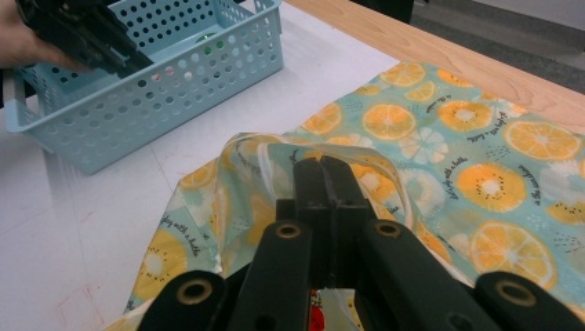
Q: Quick sanity check: the bag at (447,153) more than 410mm out from the camera?
A: No
Q: What is the distance between the camera and the basket at (171,76)?
A: Maybe 308mm.
Q: How far off is pixel (188,257) from whoever took this picture?
A: About 212mm from the camera.
Q: distance camera pixel (413,72)
A: 333mm.
